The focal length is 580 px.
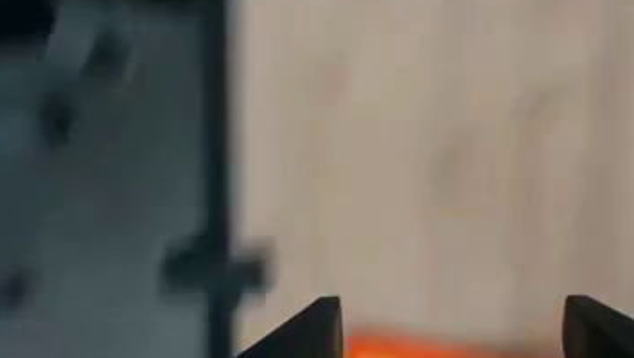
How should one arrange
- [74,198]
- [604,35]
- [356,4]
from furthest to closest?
1. [74,198]
2. [356,4]
3. [604,35]

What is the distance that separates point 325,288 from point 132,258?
3.261 ft

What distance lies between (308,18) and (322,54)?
20mm

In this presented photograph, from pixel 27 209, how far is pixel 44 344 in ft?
0.95

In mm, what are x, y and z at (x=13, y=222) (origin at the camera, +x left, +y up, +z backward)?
(622, -93, -1315)

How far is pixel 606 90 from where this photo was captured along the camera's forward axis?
27.7 centimetres

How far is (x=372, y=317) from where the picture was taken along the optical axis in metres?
0.31

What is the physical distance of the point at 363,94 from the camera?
1.011 feet

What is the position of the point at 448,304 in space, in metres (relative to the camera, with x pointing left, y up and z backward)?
(-0.070, -0.067, -0.302)

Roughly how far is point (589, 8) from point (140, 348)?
45.72 inches

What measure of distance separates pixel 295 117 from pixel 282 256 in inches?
2.95

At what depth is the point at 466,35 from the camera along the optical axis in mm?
294

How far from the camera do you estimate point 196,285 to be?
33.4cm

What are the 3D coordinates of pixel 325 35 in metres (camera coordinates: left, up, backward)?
(-0.006, 0.074, -0.311)

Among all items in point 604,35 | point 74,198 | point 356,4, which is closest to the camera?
point 604,35

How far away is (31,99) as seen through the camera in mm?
1280

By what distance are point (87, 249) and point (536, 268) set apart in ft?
3.72

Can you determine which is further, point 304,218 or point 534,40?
point 304,218

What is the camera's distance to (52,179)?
1.29 m

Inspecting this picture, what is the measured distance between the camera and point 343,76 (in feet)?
1.02

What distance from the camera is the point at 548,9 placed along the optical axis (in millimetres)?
283

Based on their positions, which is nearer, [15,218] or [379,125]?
[379,125]
